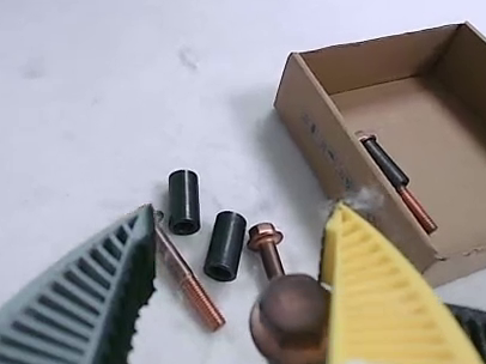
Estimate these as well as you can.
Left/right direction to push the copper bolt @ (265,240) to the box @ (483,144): right.
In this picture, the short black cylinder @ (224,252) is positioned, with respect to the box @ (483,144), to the left.
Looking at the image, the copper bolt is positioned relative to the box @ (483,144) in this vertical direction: down.
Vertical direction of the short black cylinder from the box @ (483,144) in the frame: down
